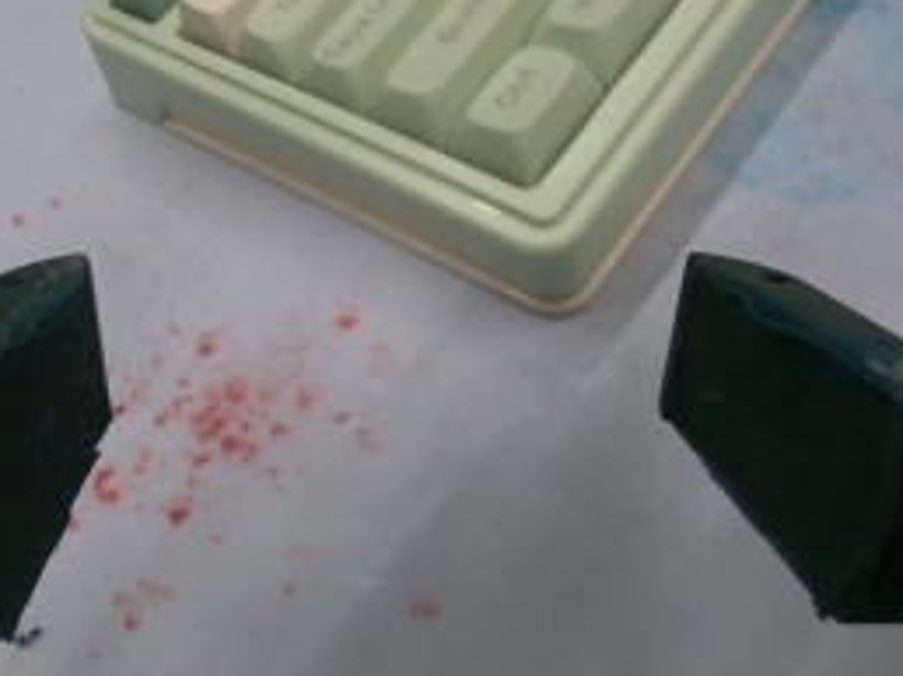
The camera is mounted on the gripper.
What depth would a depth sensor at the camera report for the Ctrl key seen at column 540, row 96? Roughly 12.5 centimetres.
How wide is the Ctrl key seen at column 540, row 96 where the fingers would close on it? Roughly 2.2 centimetres.
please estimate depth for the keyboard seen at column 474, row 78 Roughly 13.4 centimetres.
